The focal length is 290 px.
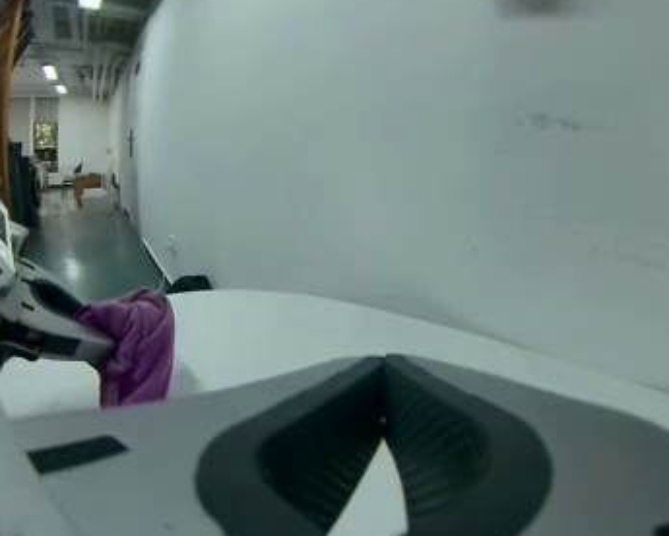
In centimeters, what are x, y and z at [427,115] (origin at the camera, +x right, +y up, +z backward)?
(13.9, 23.2, -39.2)

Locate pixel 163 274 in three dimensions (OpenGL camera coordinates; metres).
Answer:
(-1.245, -0.082, -2.080)

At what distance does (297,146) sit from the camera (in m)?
0.64

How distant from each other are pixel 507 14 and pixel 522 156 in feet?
0.68

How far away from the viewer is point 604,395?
26.4 centimetres

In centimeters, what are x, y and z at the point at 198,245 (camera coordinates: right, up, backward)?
(-61.5, 8.6, -130.6)

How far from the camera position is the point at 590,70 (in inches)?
8.36

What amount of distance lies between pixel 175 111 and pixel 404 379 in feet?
5.82

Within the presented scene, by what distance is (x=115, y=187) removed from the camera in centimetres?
422.9

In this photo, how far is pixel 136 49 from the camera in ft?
8.41

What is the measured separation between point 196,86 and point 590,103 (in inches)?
55.04

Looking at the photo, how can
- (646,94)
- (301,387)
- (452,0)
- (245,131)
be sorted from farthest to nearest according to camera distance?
(245,131), (452,0), (646,94), (301,387)

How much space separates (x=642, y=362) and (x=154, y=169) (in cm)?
248.3

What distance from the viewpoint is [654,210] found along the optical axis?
0.687 ft

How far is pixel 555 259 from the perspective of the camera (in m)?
0.31

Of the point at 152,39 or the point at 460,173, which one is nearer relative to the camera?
the point at 460,173

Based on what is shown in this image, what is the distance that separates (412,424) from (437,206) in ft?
1.26

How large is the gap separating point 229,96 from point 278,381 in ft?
3.38

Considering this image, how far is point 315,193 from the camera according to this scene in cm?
63.0

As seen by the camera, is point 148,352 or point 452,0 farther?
point 452,0

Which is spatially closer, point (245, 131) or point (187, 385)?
point (187, 385)

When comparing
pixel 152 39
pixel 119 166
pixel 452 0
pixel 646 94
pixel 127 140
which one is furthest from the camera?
pixel 119 166

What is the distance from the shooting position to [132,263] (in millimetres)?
2460
